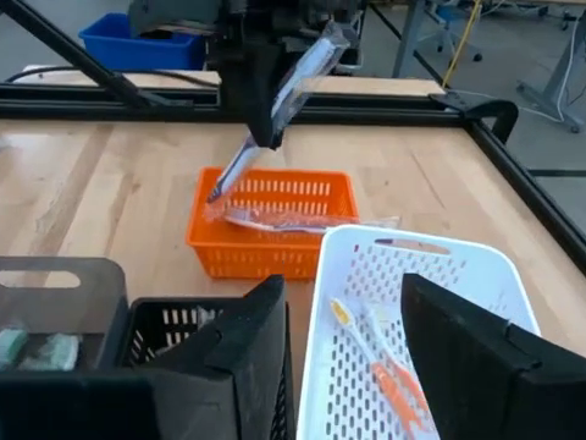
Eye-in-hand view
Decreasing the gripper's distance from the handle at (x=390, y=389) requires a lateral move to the right.
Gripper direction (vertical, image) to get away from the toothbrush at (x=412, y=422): up.
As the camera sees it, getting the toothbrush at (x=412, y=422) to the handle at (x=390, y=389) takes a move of 1.3 cm to the left, 1.8 cm up and 1.6 cm forward.
